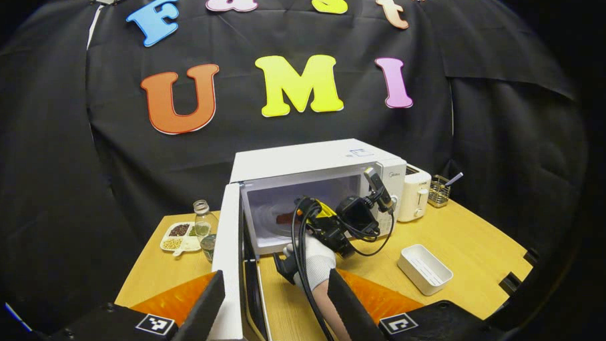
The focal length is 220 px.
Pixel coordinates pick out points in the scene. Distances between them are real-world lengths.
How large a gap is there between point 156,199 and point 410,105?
1242 mm

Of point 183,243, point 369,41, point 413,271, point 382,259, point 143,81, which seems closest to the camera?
point 413,271

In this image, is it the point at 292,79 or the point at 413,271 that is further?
the point at 292,79

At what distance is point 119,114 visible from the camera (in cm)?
55.5

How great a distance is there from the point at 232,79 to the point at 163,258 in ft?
2.393

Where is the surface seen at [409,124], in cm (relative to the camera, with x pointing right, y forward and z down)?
(52.8, 94.2, -26.2)

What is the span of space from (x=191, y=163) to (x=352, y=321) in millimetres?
772

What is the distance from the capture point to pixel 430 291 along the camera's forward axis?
0.305 m

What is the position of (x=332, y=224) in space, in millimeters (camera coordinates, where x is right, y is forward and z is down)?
(47, 324, 96)

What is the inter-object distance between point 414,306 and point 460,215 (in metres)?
0.700

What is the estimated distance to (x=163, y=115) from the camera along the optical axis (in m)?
0.637

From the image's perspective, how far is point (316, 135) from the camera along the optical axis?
0.854 metres

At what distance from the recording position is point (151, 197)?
2.259 ft

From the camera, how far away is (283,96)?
78.3cm

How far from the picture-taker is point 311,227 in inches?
12.71

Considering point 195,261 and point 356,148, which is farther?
point 356,148

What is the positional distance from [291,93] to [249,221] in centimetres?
58.9

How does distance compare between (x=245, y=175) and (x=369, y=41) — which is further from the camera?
(x=369, y=41)

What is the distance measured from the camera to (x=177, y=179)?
0.701 metres

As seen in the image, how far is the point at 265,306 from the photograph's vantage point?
1.086ft

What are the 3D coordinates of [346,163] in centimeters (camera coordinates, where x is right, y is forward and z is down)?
(9.6, 45.9, -1.9)

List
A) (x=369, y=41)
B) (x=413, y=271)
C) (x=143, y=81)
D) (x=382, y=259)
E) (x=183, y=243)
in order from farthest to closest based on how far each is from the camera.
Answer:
(x=369, y=41) → (x=143, y=81) → (x=183, y=243) → (x=382, y=259) → (x=413, y=271)

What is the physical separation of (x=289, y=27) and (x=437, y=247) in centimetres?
102.2
